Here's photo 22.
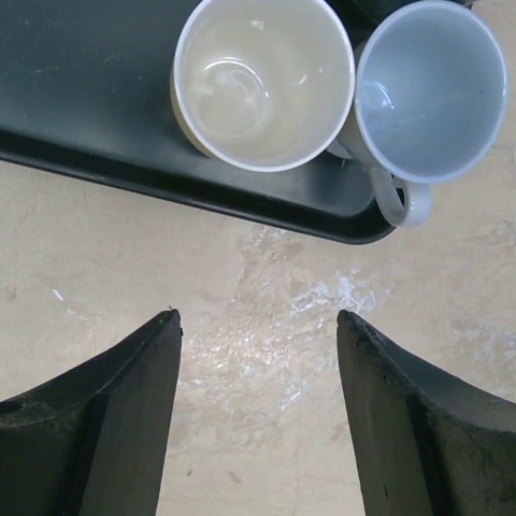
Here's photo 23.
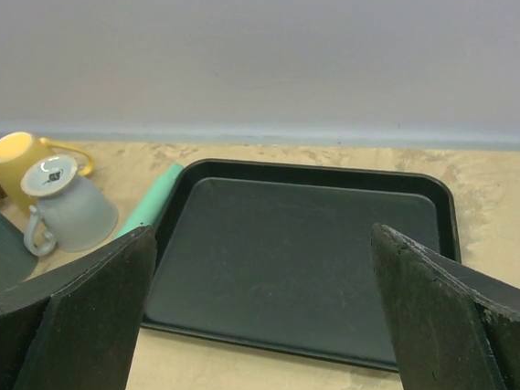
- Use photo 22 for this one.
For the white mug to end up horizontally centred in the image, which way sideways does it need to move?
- left
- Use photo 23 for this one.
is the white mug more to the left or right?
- left
